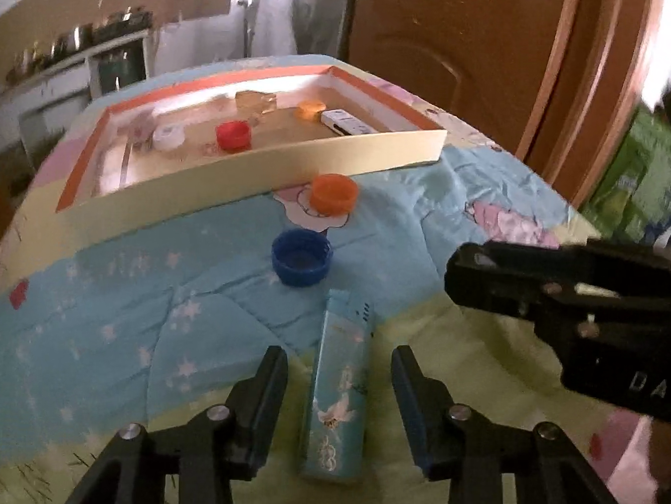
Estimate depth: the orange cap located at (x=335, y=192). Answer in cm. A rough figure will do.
Maybe 19 centimetres.
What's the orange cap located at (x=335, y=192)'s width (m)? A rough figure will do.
Something like 0.03 metres.
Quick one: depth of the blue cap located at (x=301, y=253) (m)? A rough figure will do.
The blue cap located at (x=301, y=253) sits about 0.16 metres away.
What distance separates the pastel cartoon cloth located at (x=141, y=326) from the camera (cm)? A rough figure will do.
I'd estimate 12 centimetres.
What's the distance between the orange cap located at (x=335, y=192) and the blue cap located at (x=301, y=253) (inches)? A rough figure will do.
2 inches or so.
